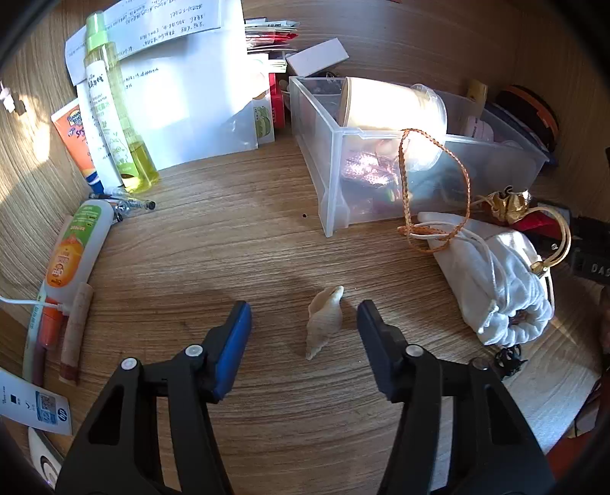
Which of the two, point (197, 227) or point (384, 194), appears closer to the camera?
point (384, 194)

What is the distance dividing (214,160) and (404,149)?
204 mm

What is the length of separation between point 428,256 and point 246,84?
23.0cm

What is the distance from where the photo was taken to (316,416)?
92 mm

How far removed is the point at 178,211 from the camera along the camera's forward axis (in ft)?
0.610

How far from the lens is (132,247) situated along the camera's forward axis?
0.161 meters

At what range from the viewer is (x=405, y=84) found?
30.6cm

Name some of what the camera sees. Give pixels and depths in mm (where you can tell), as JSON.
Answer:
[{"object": "clear plastic bin", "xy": [331, 182]}, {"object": "pale spiral seashell", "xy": [325, 320], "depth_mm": 113}, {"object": "orange cord", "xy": [434, 190]}, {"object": "white drawstring bag", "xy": [495, 282], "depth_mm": 86}]

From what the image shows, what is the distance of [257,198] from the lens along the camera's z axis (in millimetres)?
192

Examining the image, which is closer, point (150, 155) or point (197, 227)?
point (197, 227)

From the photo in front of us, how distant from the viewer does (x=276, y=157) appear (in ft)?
0.770

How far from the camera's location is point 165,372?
64 mm

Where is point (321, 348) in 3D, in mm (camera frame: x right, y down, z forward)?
(8, 53, 115)

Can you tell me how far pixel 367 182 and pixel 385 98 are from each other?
58mm

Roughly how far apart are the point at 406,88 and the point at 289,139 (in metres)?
0.167

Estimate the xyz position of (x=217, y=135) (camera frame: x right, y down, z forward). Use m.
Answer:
(-0.097, -0.124, 0.226)

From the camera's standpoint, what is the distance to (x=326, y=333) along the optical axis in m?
0.113

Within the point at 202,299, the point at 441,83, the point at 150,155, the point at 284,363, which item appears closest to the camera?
the point at 284,363
